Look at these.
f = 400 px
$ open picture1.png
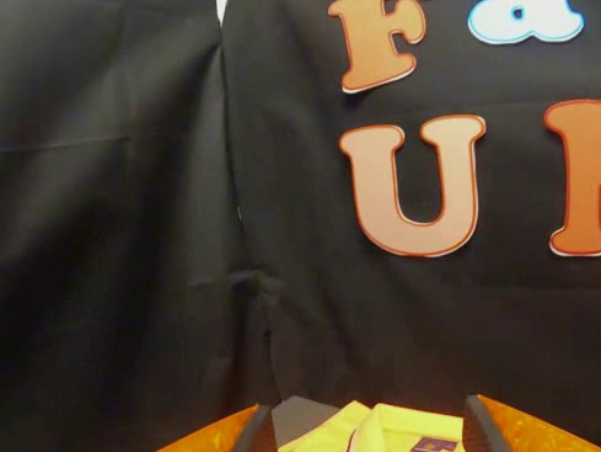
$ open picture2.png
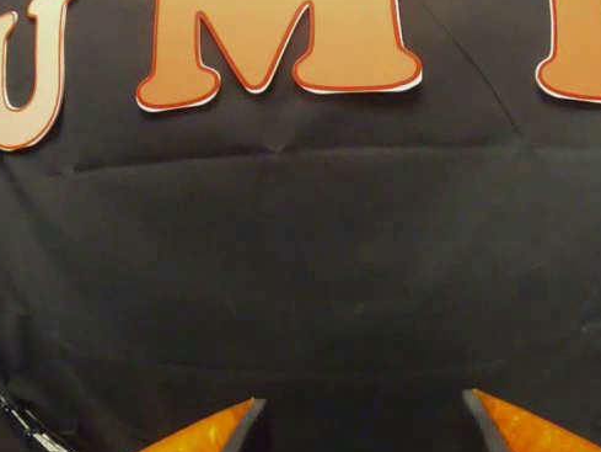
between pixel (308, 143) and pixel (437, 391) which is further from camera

Pixel (437, 391).

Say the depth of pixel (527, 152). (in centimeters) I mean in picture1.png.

63.1 cm.

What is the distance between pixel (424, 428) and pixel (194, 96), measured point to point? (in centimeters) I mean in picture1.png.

89.6 cm.

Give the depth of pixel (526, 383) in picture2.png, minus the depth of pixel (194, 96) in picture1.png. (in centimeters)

-31.2 cm.

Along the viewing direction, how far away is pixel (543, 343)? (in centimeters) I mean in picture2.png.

54.1 cm.

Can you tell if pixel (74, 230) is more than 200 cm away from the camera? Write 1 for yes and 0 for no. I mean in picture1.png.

0

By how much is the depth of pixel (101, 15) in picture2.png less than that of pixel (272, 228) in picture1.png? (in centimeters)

50.4 cm.

